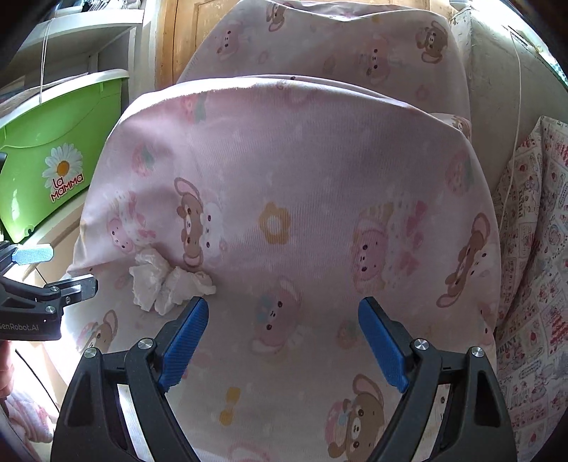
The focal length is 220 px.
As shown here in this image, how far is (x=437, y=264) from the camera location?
152mm

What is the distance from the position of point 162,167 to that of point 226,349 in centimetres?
17.7

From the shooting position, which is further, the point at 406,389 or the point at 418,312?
the point at 418,312

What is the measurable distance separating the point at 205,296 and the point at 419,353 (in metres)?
0.207

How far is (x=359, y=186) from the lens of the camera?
0.135 meters

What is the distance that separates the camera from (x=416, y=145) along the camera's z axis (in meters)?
0.111

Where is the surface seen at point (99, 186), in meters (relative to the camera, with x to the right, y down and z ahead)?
(-0.207, -0.059, 0.174)

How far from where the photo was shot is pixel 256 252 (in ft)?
0.615

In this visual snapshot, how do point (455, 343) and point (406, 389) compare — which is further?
point (455, 343)

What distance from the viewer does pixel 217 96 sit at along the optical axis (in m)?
0.123

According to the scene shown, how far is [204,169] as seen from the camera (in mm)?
165

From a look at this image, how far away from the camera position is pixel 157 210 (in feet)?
0.646

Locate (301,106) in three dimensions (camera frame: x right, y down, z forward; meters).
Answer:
(0.011, -0.082, 0.116)

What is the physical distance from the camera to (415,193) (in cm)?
12.9

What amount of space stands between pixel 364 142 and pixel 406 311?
0.166 meters

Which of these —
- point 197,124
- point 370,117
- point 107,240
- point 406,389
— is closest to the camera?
point 406,389

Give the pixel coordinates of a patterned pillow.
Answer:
[533,267]

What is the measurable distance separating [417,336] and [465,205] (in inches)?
5.70
